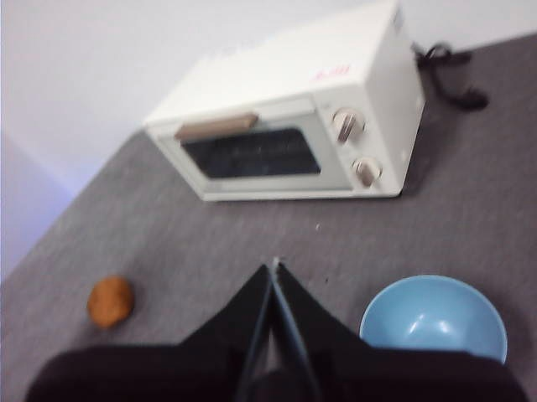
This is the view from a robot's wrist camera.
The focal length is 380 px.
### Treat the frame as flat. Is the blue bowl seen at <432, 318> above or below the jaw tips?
Below

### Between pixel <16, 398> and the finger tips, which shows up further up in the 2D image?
The finger tips

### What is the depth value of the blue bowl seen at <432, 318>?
Around 0.381 m

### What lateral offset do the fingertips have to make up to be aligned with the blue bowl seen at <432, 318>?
0.158 m to the right

